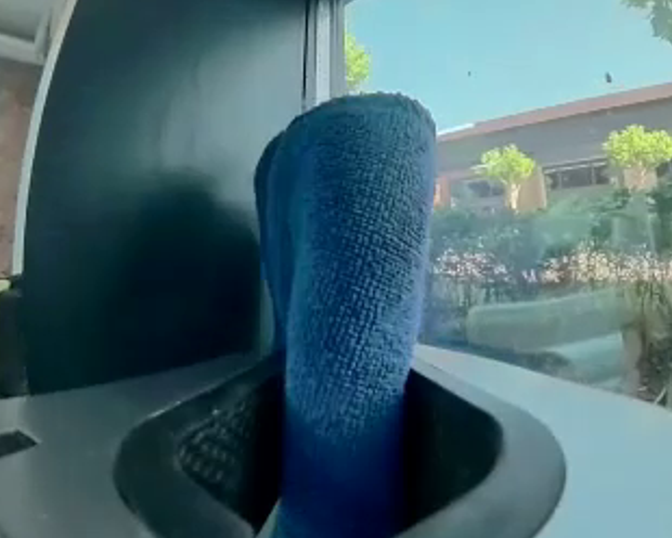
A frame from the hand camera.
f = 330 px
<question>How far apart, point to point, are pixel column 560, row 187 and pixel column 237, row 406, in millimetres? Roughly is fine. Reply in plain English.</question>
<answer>Straight-line distance, pixel column 560, row 187 to pixel column 237, row 406: 136 millimetres.</answer>
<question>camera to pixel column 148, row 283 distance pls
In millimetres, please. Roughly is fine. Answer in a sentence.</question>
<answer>From the viewpoint of this photo, pixel column 148, row 283 is 110 millimetres away.</answer>
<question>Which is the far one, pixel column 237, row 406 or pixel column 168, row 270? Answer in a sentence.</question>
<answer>For pixel column 237, row 406 versus pixel column 168, row 270, the deeper object is pixel column 168, row 270.</answer>
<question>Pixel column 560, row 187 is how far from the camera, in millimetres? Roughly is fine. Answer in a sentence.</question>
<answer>The z-distance from the camera to pixel column 560, row 187 is 114 millimetres.</answer>
